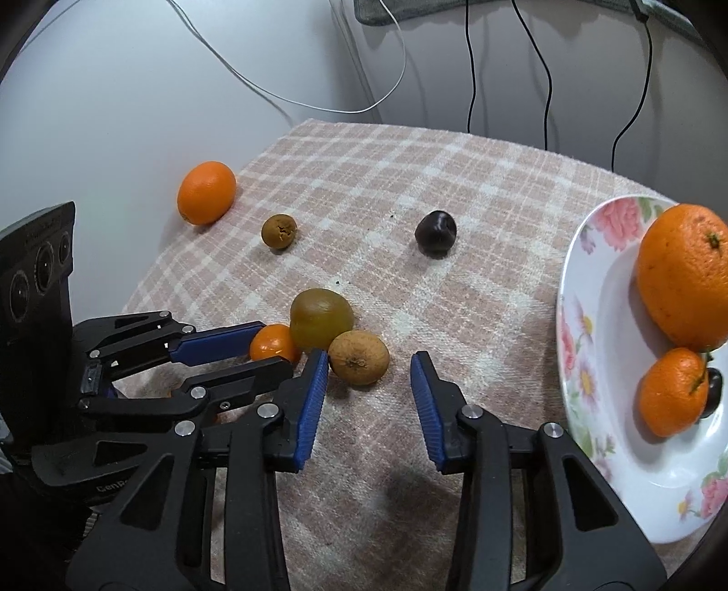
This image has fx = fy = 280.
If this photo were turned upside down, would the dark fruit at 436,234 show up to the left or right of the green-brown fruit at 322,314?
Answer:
left
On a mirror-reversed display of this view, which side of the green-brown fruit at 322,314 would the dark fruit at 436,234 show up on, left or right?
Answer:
left
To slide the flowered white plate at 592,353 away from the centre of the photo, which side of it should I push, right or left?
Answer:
left
